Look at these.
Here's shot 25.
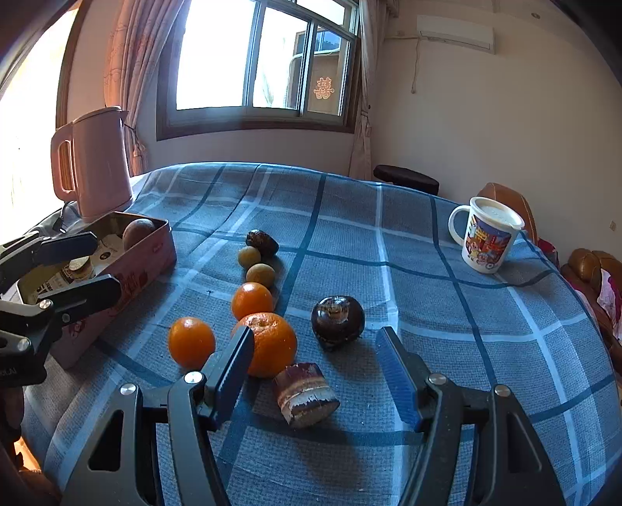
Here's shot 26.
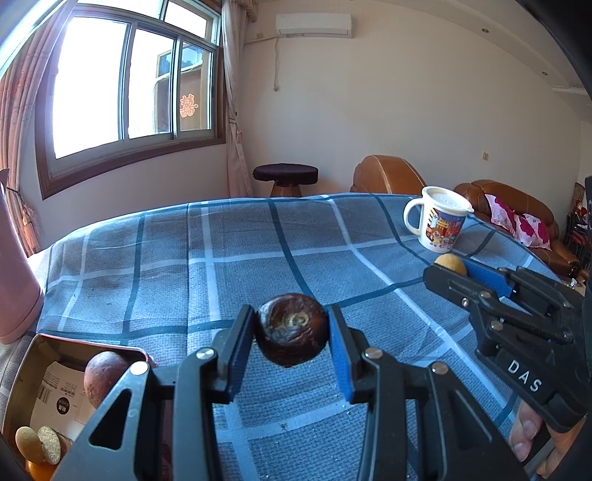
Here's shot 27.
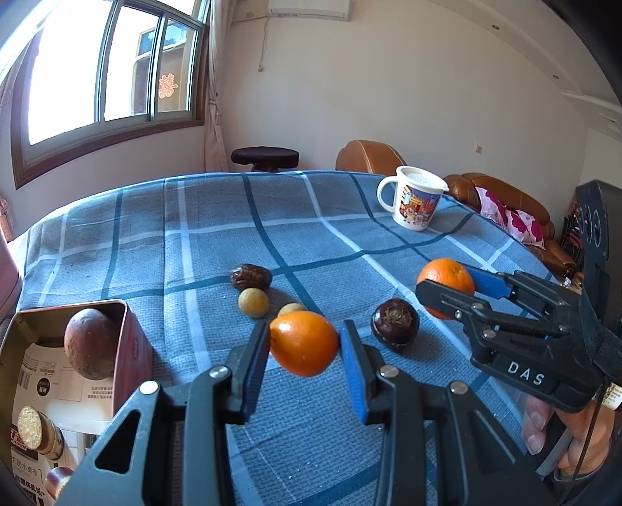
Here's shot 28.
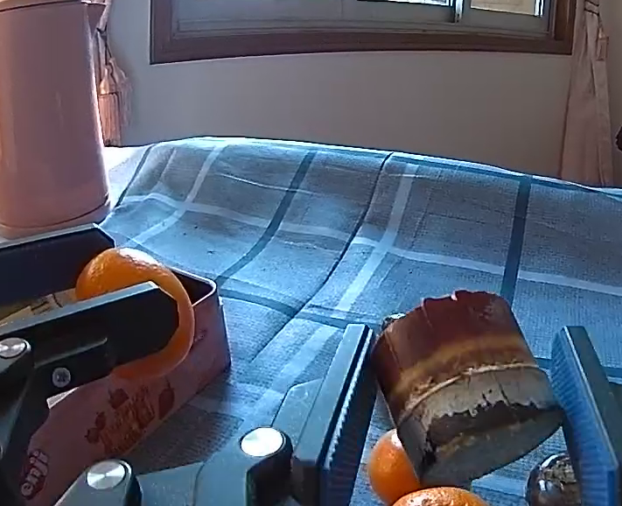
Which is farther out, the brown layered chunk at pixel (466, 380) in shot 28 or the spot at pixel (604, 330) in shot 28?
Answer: spot at pixel (604, 330) in shot 28
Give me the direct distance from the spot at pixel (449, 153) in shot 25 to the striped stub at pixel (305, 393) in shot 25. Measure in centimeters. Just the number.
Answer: 245.7
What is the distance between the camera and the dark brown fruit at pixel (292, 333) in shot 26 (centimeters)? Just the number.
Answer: 10.4
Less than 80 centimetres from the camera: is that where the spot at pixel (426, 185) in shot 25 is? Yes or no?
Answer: no
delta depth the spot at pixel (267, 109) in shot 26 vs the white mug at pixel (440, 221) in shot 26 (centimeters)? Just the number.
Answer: 175.1
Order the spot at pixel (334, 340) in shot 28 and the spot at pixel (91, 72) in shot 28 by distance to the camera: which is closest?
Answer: spot at pixel (334, 340) in shot 28
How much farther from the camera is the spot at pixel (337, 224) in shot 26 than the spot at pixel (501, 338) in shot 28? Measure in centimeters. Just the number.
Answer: 25.8
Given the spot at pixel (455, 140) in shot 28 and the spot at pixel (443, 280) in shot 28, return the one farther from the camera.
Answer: spot at pixel (455, 140) in shot 28
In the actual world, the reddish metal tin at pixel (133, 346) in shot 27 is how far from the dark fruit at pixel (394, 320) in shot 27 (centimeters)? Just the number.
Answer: 19.3
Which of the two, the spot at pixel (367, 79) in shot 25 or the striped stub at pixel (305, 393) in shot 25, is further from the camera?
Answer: spot at pixel (367, 79) in shot 25
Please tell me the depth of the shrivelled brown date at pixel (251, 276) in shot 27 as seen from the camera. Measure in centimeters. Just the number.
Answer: 20.0
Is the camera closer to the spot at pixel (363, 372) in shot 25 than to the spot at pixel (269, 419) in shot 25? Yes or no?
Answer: no
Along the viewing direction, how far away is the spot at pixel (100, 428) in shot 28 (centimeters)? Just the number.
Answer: 23.1
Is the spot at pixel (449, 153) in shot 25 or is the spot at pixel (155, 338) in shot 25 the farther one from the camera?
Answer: spot at pixel (449, 153) in shot 25
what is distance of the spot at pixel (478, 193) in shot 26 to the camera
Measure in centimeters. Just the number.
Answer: 166.1
